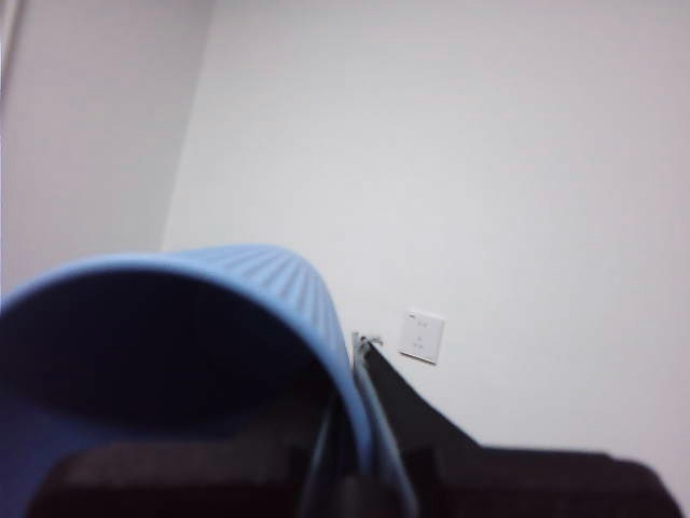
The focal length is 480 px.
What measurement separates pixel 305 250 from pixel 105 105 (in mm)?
529

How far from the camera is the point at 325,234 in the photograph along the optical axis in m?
1.115

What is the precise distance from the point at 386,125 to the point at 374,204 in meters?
0.173

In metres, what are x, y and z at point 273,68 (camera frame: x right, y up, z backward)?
(-0.192, 0.452, -1.166)

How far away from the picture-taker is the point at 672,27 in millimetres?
859

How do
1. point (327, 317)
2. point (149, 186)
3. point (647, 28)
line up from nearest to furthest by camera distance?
point (327, 317) → point (647, 28) → point (149, 186)

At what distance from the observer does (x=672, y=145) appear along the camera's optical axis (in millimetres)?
836

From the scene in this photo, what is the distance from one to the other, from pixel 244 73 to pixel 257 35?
0.317 ft

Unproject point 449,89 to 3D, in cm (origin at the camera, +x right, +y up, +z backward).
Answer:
(19.8, 34.9, -100.9)

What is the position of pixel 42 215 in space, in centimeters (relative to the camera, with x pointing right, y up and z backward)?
(-64.5, 8.7, -101.3)

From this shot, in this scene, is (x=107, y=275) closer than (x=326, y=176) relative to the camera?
Yes

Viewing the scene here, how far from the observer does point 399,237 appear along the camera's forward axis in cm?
103.9

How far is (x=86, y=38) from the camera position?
0.992 metres

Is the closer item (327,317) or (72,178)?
(327,317)

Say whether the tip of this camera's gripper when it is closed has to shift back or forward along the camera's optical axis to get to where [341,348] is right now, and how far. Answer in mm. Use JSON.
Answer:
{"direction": "back", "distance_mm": 29}

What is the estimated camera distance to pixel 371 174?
1068 mm

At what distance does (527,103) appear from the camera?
0.945m

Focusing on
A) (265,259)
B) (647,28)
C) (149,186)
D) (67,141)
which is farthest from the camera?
(149,186)

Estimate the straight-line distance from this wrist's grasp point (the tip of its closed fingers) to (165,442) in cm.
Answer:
6.4

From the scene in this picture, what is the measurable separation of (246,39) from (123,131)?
37.1 centimetres

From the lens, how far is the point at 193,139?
1.253 m

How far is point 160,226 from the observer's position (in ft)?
4.121

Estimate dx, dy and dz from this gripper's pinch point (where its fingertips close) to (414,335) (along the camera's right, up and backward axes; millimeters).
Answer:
(129, -138, -890)

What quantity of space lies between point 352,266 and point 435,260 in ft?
0.641

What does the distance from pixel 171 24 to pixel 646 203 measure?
1.046m

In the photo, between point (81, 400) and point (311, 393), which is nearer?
point (311, 393)

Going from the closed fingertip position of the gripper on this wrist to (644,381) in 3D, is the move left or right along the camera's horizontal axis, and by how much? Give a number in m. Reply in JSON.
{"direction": "right", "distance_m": 0.477}
